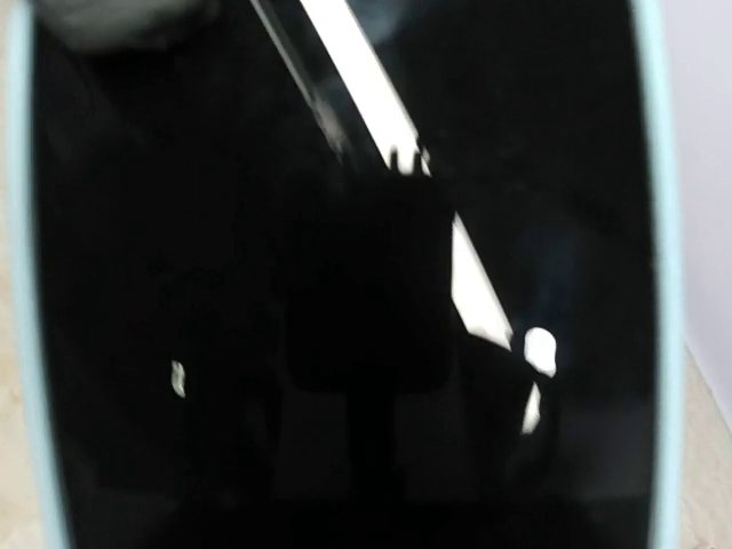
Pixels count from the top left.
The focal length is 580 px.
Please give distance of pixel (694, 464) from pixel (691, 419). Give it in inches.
around 1.7 in
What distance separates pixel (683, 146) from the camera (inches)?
around 20.2 in
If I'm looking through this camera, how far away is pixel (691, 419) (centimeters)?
around 47.5 cm
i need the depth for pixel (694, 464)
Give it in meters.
around 0.451 m
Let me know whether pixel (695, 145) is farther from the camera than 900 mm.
nope
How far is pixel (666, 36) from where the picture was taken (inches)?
around 19.5 in
